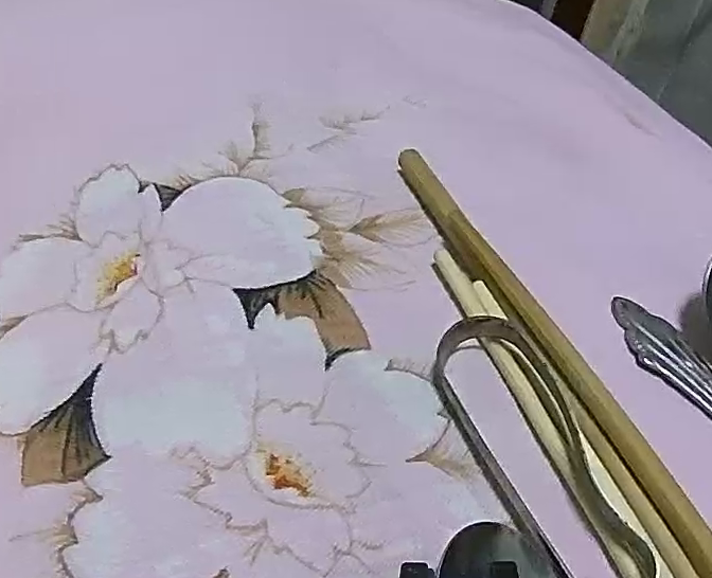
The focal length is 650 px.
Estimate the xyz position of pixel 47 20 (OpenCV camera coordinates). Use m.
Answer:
(-0.162, -0.145, 0.292)

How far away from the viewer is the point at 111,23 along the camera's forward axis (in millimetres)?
290

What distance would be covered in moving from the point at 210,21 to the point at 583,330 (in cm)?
23.4

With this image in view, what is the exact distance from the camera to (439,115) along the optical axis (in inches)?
10.23

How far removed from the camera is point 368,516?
126 mm

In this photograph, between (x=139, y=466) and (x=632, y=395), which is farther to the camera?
(x=632, y=395)

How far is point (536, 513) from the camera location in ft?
0.438

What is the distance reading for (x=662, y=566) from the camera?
12.2 centimetres

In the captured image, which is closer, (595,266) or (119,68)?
(595,266)

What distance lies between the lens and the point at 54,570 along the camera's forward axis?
108mm

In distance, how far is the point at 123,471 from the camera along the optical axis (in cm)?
12.5

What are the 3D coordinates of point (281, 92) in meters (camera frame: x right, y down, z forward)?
(-0.031, -0.080, 0.255)

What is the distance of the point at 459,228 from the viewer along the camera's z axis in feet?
0.656

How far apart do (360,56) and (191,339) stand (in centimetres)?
18.8

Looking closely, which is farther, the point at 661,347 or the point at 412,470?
the point at 661,347

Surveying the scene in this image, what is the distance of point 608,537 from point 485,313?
7.2 cm

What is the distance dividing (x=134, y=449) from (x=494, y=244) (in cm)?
12.5

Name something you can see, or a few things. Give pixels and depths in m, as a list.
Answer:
- pink flowered table [23, 129]: 0.219 m
